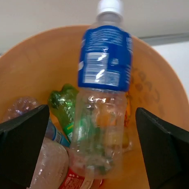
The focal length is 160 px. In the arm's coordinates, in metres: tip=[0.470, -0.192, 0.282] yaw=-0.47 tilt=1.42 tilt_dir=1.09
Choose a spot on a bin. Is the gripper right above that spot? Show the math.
Bin: at (159, 95)
Where the gripper would land: (88, 156)
Gap right in the picture ≈ 0.097 m
Gap up in the picture ≈ 0.052 m
Picture right, in the arm's axes = (cos(yaw), sin(yaw)) = (cos(-0.47), sin(-0.47)) = (0.892, -0.453)
Picture up, in the arm's axes = (-sin(yaw), cos(yaw)) = (0.453, 0.892)
Move = gap right × picture right + gap up × picture up = 0.097 × (0.892, -0.453) + 0.052 × (0.453, 0.892) = (0.110, 0.002) m
New position = tip + move = (0.470, -0.192) + (0.110, 0.002) = (0.580, -0.190) m
Distance to move = √(0.110² + 0.002²) = 0.110 m
Lined up (within 0.02 m)? 0.110 ≥ 0.02, so no
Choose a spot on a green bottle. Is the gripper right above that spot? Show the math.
Green bottle: at (63, 103)
Where the gripper would land: (88, 156)
Gap right in the picture ≈ -0.051 m
Gap up in the picture ≈ 0.071 m
Picture right, in the arm's axes = (cos(yaw), sin(yaw)) = (cos(-0.47), sin(-0.47)) = (0.892, -0.453)
Picture up, in the arm's axes = (-sin(yaw), cos(yaw)) = (0.453, 0.892)
Move = gap right × picture right + gap up × picture up = -0.051 × (0.892, -0.453) + 0.071 × (0.453, 0.892) = (-0.013, 0.086) m
New position = tip + move = (0.470, -0.192) + (-0.013, 0.086) = (0.457, -0.106) m
Distance to move = √((-0.013)² + 0.086²) = 0.087 m
Lined up (within 0.02 m)? 0.087 ≥ 0.02, so no
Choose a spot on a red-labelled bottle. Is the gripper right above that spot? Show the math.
Red-labelled bottle: at (74, 180)
Where the gripper would land: (88, 156)
Gap right in the picture ≈ -0.017 m
Gap up in the picture ≈ -0.056 m
Picture right, in the arm's axes = (cos(yaw), sin(yaw)) = (cos(-0.47), sin(-0.47)) = (0.892, -0.453)
Picture up, in the arm's axes = (-sin(yaw), cos(yaw)) = (0.453, 0.892)
Move = gap right × picture right + gap up × picture up = -0.017 × (0.892, -0.453) + (-0.056) × (0.453, 0.892) = (-0.041, -0.042) m
New position = tip + move = (0.470, -0.192) + (-0.041, -0.042) = (0.429, -0.234) m
Distance to move = √((-0.041)² + (-0.042)²) = 0.059 m
Lined up (within 0.02 m)? 0.059 ≥ 0.02, so no
